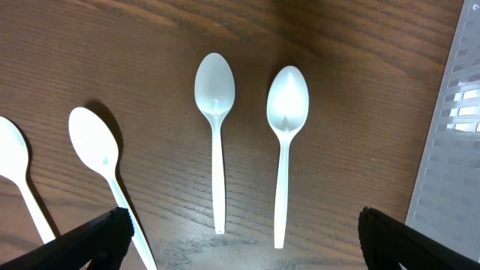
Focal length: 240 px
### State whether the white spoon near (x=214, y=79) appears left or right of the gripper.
left

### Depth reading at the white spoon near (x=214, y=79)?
8.8 inches

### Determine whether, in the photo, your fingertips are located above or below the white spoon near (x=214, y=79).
below

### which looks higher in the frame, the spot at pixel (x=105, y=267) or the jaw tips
the jaw tips

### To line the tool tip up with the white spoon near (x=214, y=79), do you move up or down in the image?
up

